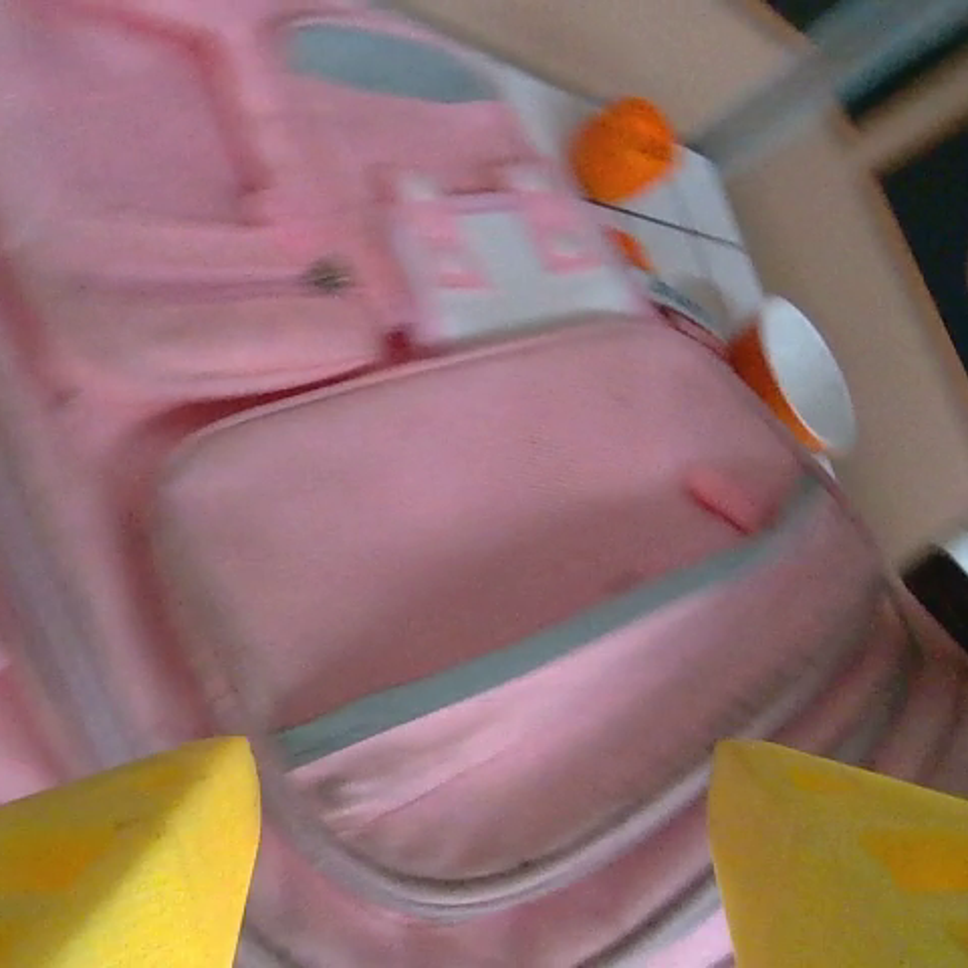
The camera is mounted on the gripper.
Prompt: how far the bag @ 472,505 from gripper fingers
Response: ~5.9 inches

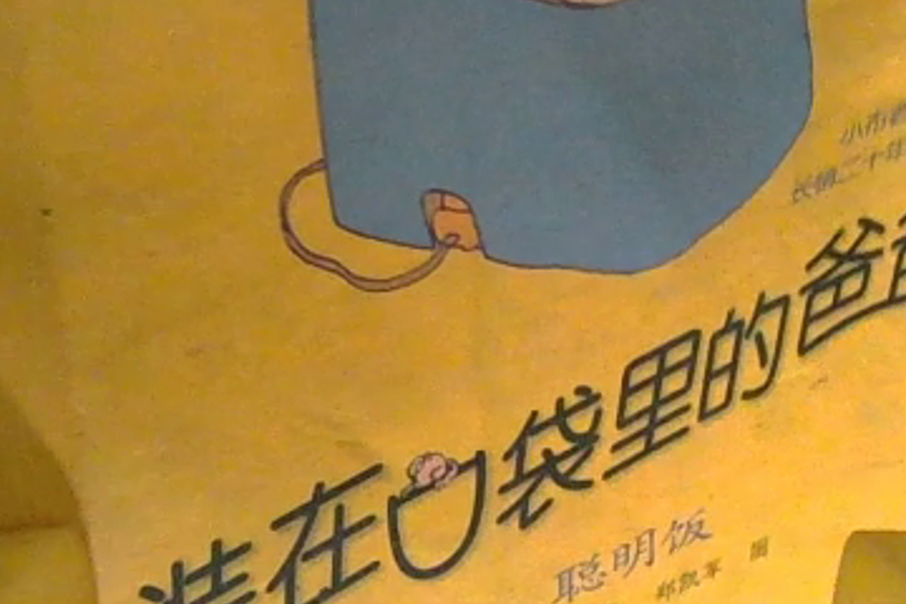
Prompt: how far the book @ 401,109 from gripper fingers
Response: ~1.8 inches

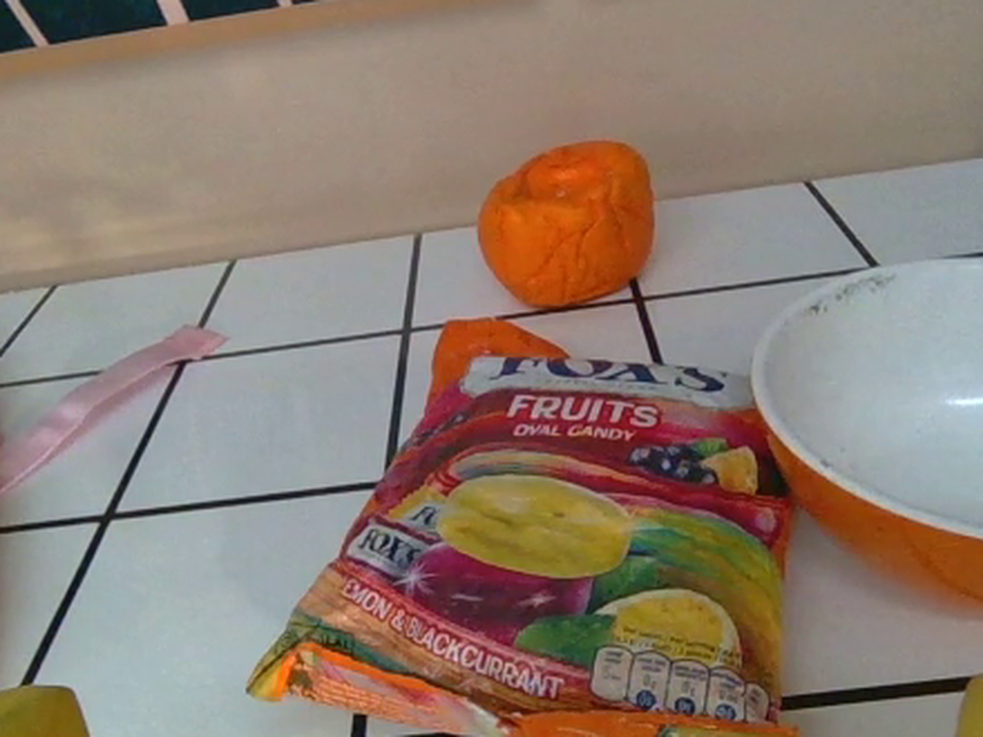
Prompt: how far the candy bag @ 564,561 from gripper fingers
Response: ~4.9 inches

